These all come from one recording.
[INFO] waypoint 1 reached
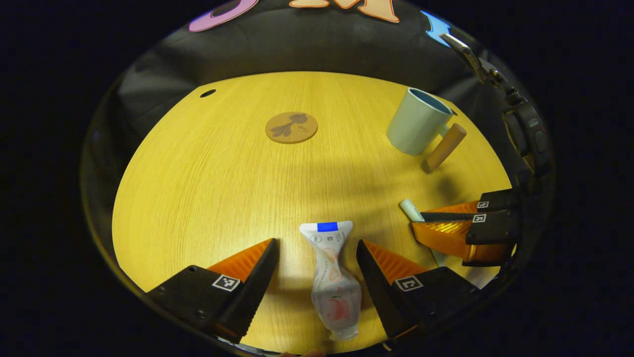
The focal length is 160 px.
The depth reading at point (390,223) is 0.175 m.
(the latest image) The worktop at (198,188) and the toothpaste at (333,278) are 0.208 m apart.
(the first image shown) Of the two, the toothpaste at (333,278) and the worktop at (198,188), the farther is the worktop.
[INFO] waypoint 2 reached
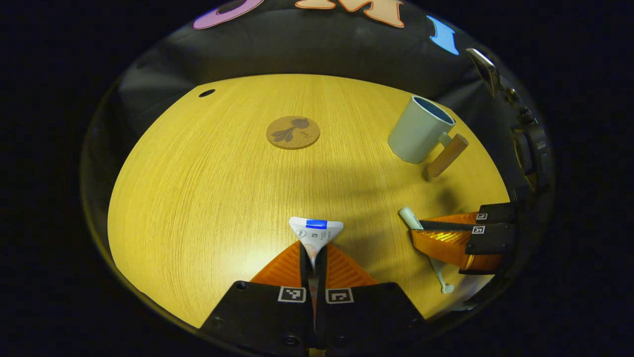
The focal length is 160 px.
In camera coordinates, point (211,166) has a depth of 0.195 m.
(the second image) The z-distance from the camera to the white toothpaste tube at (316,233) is 0.129 m.
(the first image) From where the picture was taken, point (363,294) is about 0.124 m away.
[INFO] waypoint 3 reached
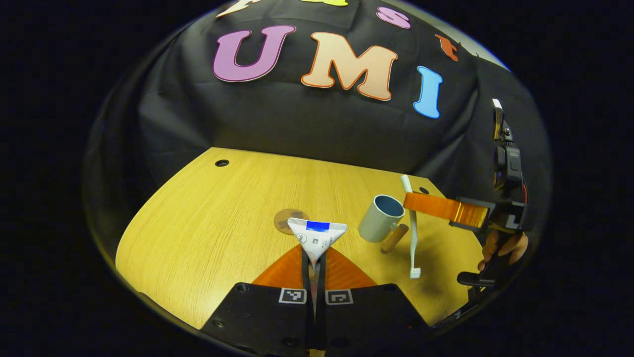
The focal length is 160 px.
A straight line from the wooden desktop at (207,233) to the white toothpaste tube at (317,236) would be 0.289 m long.
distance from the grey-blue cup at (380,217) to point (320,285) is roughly 0.256 m
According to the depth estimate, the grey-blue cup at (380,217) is 0.297 m from the camera.
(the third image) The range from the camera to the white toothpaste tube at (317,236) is 0.124 m.
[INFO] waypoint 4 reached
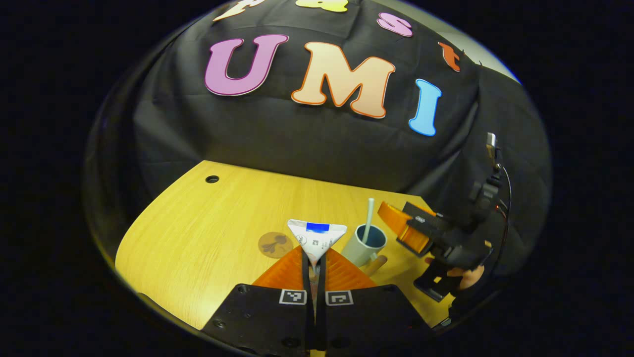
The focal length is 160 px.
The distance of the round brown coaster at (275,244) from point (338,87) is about 0.580 m.
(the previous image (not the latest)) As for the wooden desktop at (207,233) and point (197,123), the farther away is point (197,123).
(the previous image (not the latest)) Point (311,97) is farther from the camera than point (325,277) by 0.415 m.
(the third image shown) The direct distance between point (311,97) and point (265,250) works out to 0.552 m.
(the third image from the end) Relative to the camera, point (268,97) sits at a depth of 0.311 m.
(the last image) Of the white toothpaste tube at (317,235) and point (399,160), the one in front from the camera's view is the white toothpaste tube at (317,235).
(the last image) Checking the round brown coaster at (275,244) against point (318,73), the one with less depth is the round brown coaster at (275,244).
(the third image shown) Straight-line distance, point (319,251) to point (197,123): 0.714 m.
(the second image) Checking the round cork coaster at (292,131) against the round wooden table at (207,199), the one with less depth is the round wooden table.
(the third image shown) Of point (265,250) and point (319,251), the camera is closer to point (319,251).
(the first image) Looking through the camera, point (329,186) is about 0.196 m away.
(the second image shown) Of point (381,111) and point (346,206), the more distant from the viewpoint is point (381,111).
